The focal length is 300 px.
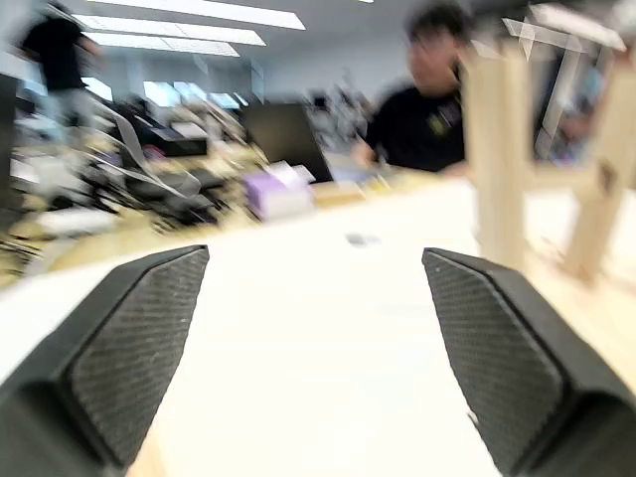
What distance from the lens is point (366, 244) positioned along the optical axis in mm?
418

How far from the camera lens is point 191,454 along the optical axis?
0.570ft

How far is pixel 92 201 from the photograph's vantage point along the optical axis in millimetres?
510

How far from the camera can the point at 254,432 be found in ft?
0.609

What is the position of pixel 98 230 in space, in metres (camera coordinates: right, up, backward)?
(-0.351, 0.026, -0.489)

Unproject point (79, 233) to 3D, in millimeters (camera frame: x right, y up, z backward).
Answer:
(-371, 20, -475)

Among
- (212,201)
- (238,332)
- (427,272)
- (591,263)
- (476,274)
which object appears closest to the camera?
(476,274)

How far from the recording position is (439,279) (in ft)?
0.286

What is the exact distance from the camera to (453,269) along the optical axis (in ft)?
0.258

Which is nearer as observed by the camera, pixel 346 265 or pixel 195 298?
pixel 195 298

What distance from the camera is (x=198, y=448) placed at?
0.582 ft

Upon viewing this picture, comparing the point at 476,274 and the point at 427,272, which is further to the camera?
the point at 427,272

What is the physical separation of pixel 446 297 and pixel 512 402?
0.030m

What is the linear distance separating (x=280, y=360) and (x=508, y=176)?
0.707 feet

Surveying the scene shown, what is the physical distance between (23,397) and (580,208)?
1.361 feet

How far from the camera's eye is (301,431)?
18.6 cm

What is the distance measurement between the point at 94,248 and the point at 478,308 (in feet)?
1.652

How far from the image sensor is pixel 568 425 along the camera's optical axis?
0.046m

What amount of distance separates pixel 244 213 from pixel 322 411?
0.436m

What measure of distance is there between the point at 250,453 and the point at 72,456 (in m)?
0.150

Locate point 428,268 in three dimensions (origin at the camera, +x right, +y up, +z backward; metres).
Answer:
(0.036, -0.007, -0.095)

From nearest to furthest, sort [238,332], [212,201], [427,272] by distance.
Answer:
[427,272]
[238,332]
[212,201]

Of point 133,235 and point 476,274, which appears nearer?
point 476,274
